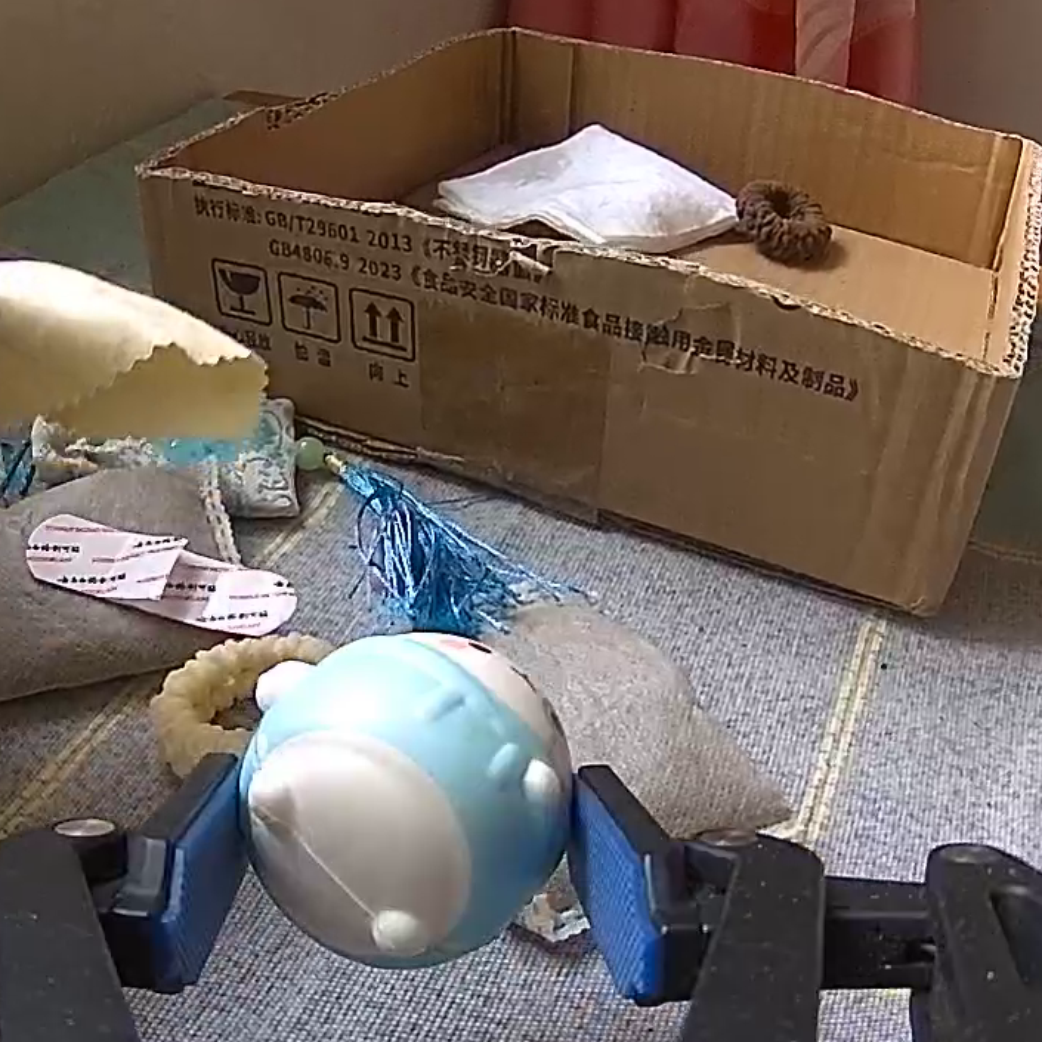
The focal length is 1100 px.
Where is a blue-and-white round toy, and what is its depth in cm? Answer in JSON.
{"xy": [402, 766], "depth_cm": 12.5}
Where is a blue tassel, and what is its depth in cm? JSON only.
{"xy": [435, 572], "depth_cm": 26.8}
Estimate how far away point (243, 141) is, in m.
0.34
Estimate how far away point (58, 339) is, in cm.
19.3
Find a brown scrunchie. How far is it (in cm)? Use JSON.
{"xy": [781, 219], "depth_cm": 39.9}
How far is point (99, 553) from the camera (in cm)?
26.0
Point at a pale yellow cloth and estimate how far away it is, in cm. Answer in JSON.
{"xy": [42, 339], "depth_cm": 19.3}
